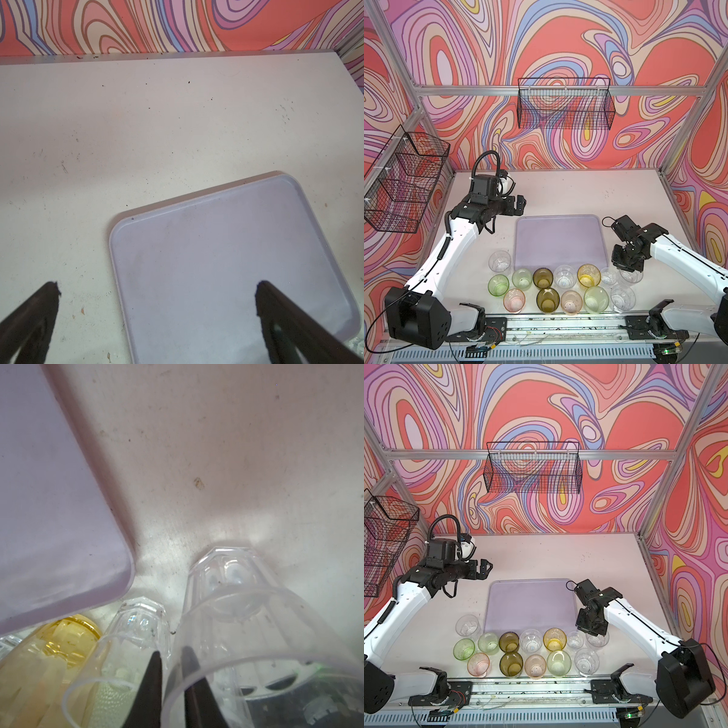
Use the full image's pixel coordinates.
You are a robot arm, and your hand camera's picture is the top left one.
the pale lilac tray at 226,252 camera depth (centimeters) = 34
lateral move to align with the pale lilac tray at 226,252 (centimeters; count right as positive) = 12
